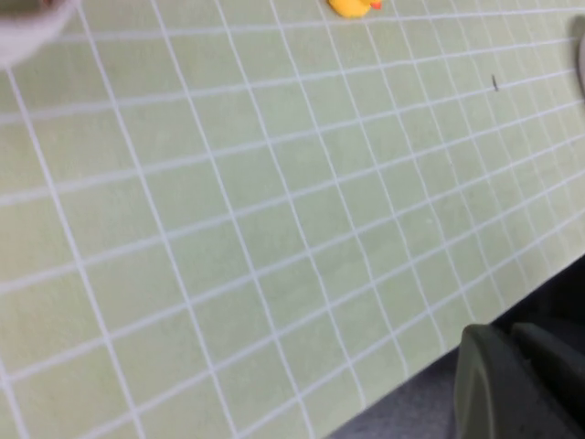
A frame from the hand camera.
Of the two, pixel column 481, row 203 and pixel column 36, row 55, which is closest to the camera?
Answer: pixel column 36, row 55
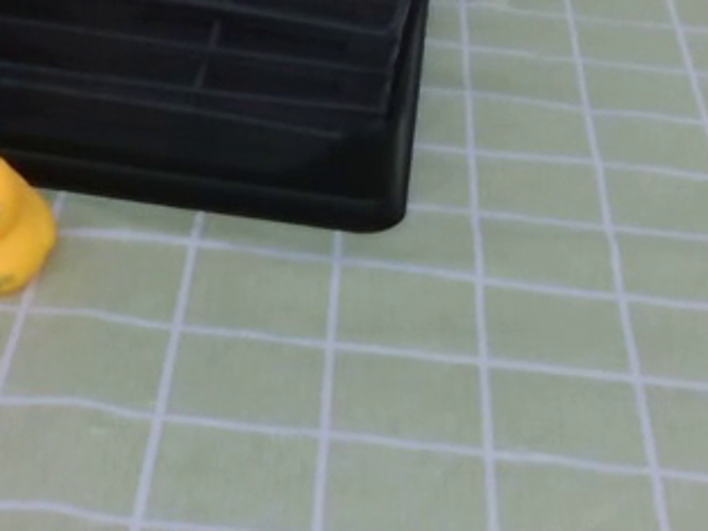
Of the two, pixel column 39, row 125 and pixel column 529, row 148, which is closest to the camera?
Answer: pixel column 39, row 125
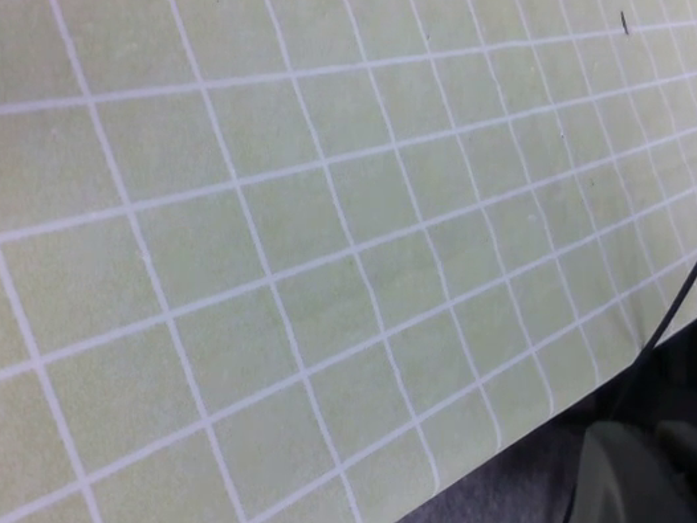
Of the two, pixel column 655, row 195 and pixel column 204, row 374, which is closest to the camera?
Answer: pixel column 204, row 374
